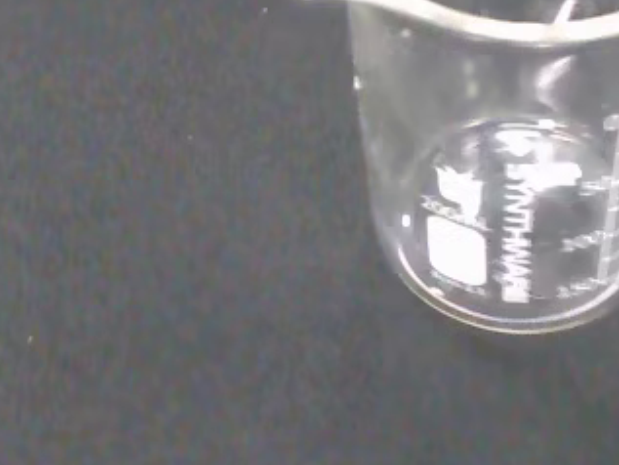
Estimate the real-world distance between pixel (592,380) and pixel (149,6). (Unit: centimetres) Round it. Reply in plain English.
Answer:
Best guess: 16 cm.
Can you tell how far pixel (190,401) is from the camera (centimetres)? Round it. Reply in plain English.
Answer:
Estimated at 26 cm.
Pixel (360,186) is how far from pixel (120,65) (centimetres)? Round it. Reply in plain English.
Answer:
Approximately 8 cm.
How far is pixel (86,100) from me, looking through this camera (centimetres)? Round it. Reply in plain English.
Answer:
31 cm or so.
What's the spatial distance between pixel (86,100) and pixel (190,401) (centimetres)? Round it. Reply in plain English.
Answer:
My estimate is 9 cm.
